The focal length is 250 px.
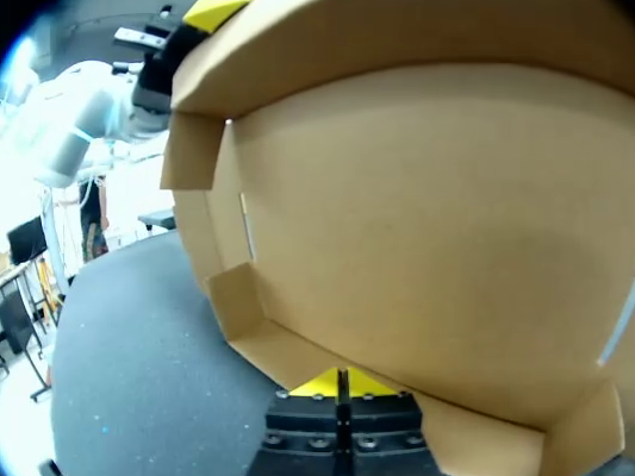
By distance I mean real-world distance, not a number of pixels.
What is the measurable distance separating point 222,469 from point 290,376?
2.45 inches

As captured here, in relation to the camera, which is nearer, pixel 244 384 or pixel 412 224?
pixel 412 224

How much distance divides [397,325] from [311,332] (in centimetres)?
6.1

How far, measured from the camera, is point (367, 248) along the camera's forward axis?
10.0 cm

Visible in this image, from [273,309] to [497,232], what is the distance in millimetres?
143

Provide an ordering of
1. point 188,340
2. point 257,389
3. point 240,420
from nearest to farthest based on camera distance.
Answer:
point 240,420 < point 257,389 < point 188,340

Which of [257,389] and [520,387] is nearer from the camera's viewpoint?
[520,387]

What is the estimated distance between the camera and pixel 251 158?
13.8cm

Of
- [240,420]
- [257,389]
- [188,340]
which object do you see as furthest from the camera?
[188,340]

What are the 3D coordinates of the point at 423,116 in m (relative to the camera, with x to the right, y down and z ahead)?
(0.033, -0.042, 0.070)

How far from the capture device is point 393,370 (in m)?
0.106

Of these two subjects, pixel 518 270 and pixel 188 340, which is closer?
pixel 518 270

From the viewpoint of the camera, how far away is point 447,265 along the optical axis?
0.078 meters

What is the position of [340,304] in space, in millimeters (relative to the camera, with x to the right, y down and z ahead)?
(11, 33, 120)

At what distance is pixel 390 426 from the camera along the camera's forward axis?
6.0 centimetres

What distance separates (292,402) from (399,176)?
0.287 ft

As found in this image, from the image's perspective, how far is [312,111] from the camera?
3.95 inches

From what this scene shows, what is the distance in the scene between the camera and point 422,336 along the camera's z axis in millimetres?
91

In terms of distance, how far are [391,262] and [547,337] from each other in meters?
0.068

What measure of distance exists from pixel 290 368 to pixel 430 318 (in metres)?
0.081

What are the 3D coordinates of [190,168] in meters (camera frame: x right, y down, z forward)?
(-0.075, -0.043, 0.129)

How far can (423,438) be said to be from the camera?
52mm

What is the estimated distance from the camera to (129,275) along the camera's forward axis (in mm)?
291
